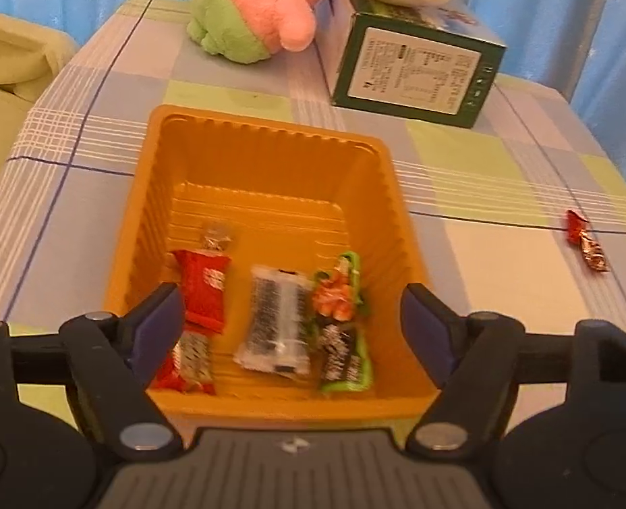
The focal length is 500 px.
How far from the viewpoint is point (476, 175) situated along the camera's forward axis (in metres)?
0.575

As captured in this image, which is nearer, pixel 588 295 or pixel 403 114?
pixel 588 295

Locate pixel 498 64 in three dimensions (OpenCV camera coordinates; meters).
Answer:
(0.240, -0.233, 0.577)

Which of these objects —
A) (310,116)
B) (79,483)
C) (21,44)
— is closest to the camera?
(79,483)

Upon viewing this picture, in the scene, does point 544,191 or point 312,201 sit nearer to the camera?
point 312,201

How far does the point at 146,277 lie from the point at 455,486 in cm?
30.3

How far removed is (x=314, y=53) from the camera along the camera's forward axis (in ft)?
2.238

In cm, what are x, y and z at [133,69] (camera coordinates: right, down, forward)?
(-21.7, -21.8, 55.1)

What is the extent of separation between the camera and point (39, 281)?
34.1 centimetres

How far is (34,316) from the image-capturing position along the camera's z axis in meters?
0.321

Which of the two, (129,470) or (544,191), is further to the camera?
(544,191)

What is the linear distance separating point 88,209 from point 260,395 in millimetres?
214

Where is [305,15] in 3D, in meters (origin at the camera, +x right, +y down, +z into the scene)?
(-0.007, -0.286, 0.558)

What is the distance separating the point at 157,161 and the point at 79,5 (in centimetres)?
90.5

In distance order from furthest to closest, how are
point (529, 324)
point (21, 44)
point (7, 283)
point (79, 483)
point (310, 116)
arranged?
point (21, 44) > point (310, 116) > point (529, 324) > point (7, 283) > point (79, 483)

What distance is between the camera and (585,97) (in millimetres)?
923

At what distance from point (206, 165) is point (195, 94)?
15.5 cm

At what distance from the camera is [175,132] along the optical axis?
0.414 metres

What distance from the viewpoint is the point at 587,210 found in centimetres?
58.9

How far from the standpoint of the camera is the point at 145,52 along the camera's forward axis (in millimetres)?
583

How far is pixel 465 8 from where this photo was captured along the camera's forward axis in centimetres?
63.9

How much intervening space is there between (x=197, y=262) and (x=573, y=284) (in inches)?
15.12

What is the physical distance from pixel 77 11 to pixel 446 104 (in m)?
0.917
